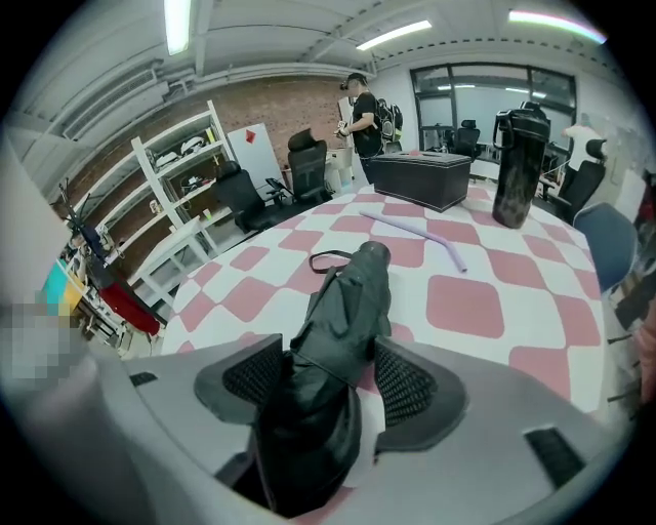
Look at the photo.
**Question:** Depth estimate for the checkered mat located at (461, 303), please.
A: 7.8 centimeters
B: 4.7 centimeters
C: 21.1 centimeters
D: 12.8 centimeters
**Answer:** D

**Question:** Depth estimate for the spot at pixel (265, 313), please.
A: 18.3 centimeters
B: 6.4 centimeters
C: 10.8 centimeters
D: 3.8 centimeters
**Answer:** A

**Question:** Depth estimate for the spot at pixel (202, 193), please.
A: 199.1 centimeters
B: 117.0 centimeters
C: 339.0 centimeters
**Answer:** A

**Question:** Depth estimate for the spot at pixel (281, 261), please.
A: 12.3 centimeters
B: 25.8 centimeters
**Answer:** B

